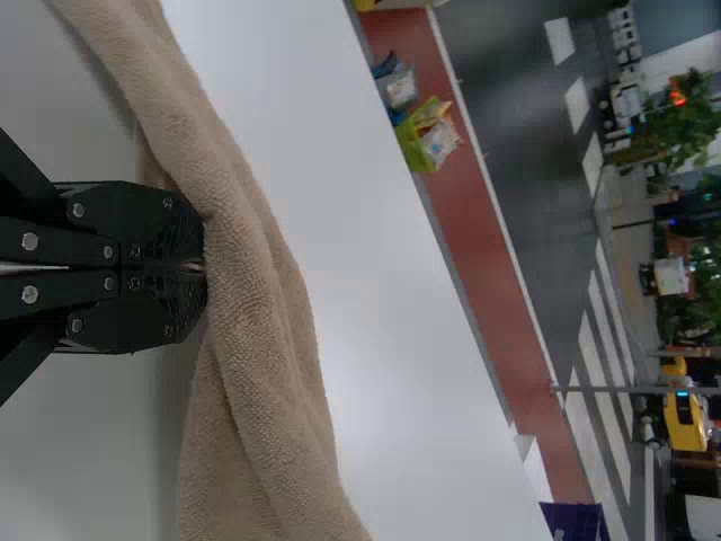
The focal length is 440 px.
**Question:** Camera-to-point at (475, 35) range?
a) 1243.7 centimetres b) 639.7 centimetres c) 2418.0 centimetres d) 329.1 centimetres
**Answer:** d

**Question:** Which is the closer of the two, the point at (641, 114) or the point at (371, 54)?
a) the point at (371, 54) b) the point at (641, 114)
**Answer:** a

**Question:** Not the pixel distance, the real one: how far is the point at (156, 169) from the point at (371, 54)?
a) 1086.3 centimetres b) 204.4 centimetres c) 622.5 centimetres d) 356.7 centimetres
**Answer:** b

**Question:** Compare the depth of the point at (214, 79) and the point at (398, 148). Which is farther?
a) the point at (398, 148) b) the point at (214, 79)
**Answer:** a

